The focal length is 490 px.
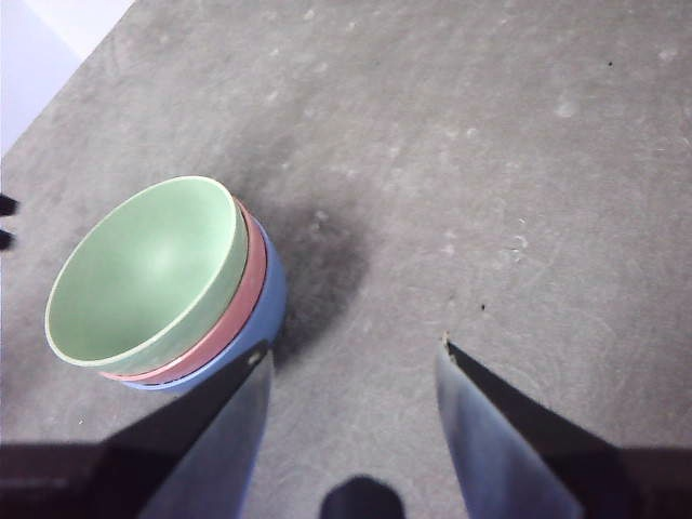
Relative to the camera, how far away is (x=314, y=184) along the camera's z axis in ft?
1.514

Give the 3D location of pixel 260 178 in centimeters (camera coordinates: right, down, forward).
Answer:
(-9.6, -8.0, 49.4)

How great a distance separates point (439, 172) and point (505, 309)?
13.8 cm

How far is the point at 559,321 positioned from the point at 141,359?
0.257 m

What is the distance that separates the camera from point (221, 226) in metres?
0.372

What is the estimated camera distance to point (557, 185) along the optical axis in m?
0.364

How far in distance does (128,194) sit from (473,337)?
43.2 cm

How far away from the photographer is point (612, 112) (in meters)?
0.377

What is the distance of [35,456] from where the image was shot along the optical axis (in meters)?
0.056

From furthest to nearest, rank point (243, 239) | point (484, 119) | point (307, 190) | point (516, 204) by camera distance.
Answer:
point (307, 190) > point (484, 119) > point (516, 204) > point (243, 239)

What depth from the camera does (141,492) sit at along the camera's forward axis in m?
0.064

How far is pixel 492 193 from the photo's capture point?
382 millimetres

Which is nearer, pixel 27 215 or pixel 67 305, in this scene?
pixel 67 305

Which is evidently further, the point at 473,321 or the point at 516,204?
the point at 516,204

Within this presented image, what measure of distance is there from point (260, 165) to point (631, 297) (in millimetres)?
356

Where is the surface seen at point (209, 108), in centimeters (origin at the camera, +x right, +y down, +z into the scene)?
(-17.5, -18.0, 58.9)

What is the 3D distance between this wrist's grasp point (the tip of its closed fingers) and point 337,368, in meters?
0.232

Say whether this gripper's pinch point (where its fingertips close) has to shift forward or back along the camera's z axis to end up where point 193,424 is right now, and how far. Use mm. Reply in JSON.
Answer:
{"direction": "back", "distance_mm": 49}

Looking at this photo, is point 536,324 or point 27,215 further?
point 27,215

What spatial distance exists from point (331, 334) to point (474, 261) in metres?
0.121

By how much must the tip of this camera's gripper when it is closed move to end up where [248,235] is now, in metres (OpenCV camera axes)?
(-0.070, -0.041, 0.187)

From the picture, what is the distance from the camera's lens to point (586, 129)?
0.379 m

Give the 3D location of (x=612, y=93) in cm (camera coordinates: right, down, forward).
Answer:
(20.3, -13.0, 38.6)

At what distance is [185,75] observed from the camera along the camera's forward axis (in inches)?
25.57

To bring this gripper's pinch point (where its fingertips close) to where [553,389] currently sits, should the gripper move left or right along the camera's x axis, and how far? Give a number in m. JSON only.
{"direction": "right", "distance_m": 0.121}

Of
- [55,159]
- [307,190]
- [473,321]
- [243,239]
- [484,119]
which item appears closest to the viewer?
[243,239]
